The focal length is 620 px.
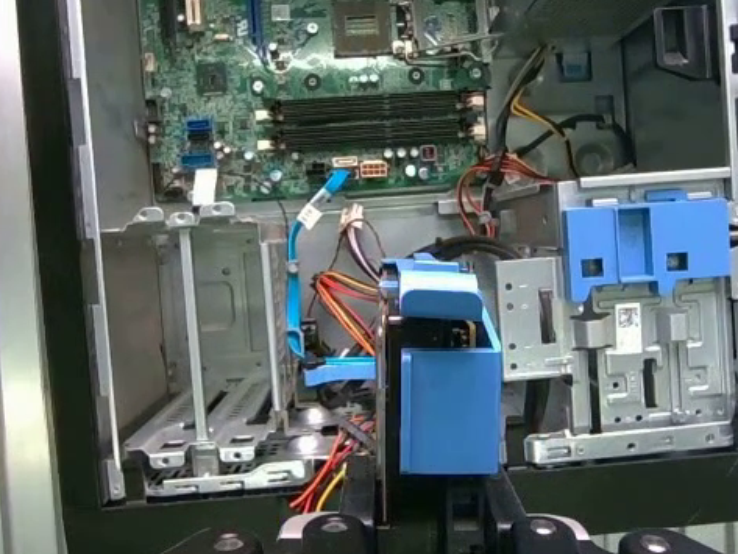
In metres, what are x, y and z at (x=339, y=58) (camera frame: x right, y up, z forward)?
(-0.021, 0.157, 0.437)

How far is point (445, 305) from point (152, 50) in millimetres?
392

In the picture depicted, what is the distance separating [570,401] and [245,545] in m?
0.24

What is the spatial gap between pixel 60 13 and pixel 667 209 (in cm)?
30.3

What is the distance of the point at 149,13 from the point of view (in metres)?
0.43

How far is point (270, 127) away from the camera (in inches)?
17.25

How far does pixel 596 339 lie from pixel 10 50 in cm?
45.3

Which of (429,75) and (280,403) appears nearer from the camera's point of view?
(280,403)

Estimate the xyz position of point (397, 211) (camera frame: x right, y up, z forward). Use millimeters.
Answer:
(21, 49, 456)

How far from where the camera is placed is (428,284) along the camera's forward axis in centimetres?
12.7

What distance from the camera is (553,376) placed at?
1.065 feet

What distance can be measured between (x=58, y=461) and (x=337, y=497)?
13.3 cm

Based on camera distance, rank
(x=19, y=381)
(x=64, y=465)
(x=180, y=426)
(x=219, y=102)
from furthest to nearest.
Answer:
1. (x=19, y=381)
2. (x=219, y=102)
3. (x=180, y=426)
4. (x=64, y=465)

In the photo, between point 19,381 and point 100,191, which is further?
point 19,381

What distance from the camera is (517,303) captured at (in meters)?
0.31

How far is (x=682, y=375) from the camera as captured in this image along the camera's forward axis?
30.9 centimetres

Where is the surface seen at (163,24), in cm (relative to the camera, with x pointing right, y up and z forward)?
(-14.4, 17.7, 42.7)

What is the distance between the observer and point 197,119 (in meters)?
0.43

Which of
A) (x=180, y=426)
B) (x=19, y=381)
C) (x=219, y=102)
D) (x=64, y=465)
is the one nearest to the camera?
(x=64, y=465)

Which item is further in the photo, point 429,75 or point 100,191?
point 429,75

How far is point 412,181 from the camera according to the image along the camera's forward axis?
0.44m

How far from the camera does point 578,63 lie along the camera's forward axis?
1.468 feet

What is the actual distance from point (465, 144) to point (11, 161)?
0.34 metres
